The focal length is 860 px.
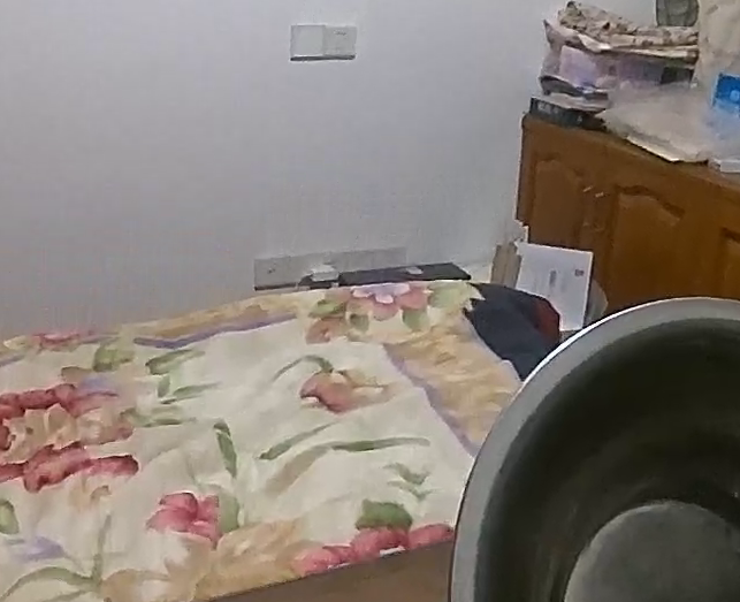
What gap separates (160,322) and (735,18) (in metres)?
1.528

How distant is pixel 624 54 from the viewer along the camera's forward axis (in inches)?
80.51

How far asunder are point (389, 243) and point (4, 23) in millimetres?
1152

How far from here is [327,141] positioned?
215.8 cm

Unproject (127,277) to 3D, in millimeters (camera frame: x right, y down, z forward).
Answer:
(-597, -70, 2070)

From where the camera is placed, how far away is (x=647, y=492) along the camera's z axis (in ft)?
0.640

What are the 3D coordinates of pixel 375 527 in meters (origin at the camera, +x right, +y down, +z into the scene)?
(0.004, 0.245, 0.916)

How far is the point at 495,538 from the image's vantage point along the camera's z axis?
161 mm

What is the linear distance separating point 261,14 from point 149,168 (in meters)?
0.448

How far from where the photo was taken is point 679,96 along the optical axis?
1.911 m

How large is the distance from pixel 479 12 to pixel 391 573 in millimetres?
1981

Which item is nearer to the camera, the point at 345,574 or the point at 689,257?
the point at 345,574

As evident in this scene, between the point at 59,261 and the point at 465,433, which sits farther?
the point at 59,261

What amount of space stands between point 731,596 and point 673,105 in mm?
1868

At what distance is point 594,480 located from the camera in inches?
7.40

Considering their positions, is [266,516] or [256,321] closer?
[266,516]

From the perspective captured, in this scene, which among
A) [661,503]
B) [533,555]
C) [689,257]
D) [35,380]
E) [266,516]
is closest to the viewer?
[533,555]

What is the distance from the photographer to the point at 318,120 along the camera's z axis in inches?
83.92

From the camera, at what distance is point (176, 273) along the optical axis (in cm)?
212.0

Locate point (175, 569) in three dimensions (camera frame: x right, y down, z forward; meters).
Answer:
(-0.207, 0.268, 0.847)

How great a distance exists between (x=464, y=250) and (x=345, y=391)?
4.109 feet

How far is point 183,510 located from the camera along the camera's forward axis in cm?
94.3

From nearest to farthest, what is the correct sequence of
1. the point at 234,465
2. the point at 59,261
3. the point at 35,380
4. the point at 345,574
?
the point at 345,574, the point at 234,465, the point at 35,380, the point at 59,261
